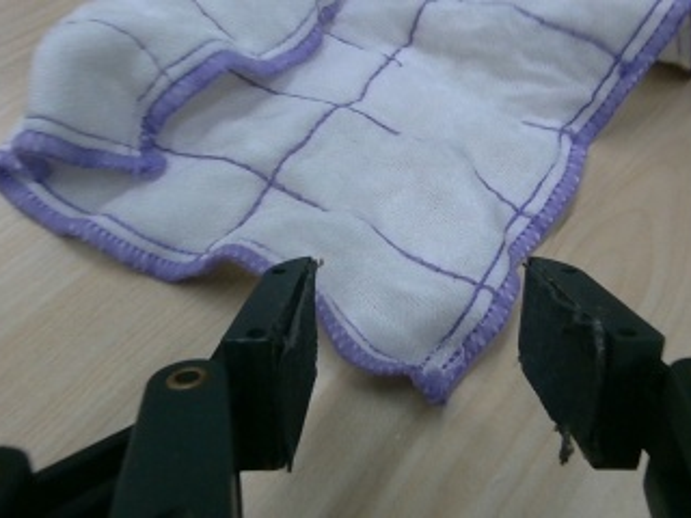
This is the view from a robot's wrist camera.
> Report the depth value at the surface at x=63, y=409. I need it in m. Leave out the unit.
0.129
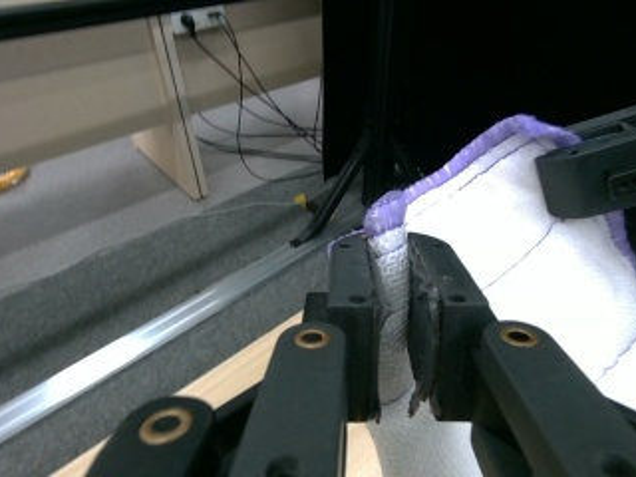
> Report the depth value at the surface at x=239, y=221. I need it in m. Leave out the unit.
1.548
